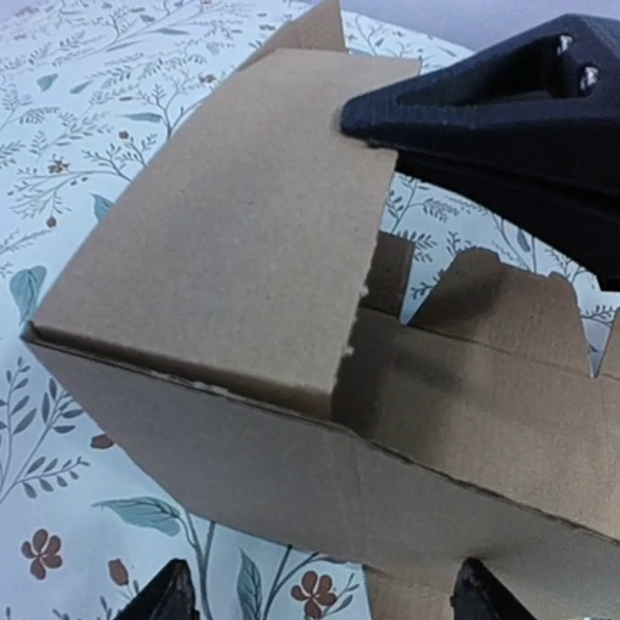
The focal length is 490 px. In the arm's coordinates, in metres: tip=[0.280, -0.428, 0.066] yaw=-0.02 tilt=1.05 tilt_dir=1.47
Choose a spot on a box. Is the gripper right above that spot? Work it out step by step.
Box: at (221, 325)
Spot straight below the gripper: (298, 606)
Error right in the picture ≈ -0.023 m
Error up in the picture ≈ 0.038 m
Picture right, in the arm's axes = (cos(yaw), sin(yaw)) = (cos(-0.02), sin(-0.02)) = (1.000, -0.020)
Picture up, in the arm's axes = (-sin(yaw), cos(yaw)) = (0.020, 1.000)
Move = error right × picture right + error up × picture up = -0.023 × (1.000, -0.020) + 0.038 × (0.020, 1.000) = (-0.022, 0.038) m
New position = tip + move = (0.280, -0.428) + (-0.022, 0.038) = (0.258, -0.390) m
Distance to move = √((-0.022)² + 0.038²) = 0.044 m
Lined up (within 0.02 m)? 0.044 ≥ 0.02, so no
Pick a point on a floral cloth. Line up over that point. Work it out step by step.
Floral cloth: at (17, 526)
Spot straight below the gripper: (298, 606)
Error right in the picture ≈ -0.102 m
Error up in the picture ≈ 0.016 m
Picture right, in the arm's axes = (cos(yaw), sin(yaw)) = (cos(-0.02), sin(-0.02)) = (1.000, -0.020)
Picture up, in the arm's axes = (-sin(yaw), cos(yaw)) = (0.020, 1.000)
Move = error right × picture right + error up × picture up = -0.102 × (1.000, -0.020) + 0.016 × (0.020, 1.000) = (-0.102, 0.018) m
New position = tip + move = (0.280, -0.428) + (-0.102, 0.018) = (0.178, -0.410) m
Distance to move = √((-0.102)² + 0.018²) = 0.104 m
Lined up before moving (within 0.02 m)? 0.104 ≥ 0.02, so no
